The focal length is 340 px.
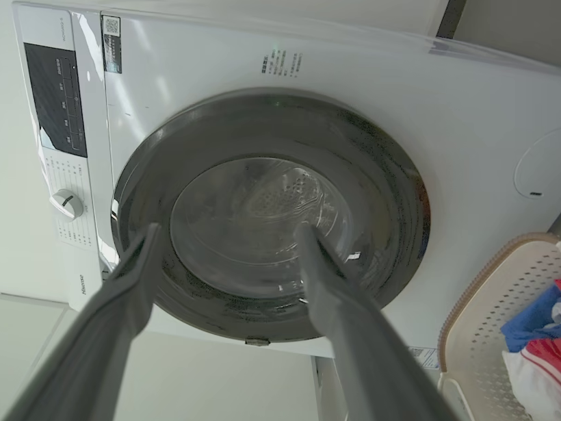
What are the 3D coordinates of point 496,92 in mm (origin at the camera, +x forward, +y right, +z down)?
(466, 268, -149)

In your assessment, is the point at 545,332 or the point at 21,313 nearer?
the point at 545,332

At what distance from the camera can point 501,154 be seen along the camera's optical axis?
0.514m

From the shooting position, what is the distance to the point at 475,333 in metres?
0.606

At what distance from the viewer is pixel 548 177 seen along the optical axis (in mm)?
540

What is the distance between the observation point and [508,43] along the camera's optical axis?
781 mm

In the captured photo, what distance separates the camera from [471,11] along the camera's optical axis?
910 millimetres

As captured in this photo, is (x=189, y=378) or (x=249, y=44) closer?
(x=249, y=44)

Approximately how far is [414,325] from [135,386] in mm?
1130

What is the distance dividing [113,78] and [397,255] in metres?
0.485

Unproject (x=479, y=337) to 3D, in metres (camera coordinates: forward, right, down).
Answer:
(0.609, 0.328, 0.211)

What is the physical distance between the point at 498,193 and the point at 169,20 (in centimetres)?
52.0

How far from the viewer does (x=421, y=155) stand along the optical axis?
0.505 meters

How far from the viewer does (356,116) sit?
0.422 meters

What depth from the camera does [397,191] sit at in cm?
48.4

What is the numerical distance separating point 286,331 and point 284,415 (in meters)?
0.885

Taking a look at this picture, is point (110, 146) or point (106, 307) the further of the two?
point (110, 146)

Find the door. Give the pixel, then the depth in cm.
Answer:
(269,213), 59.9 cm
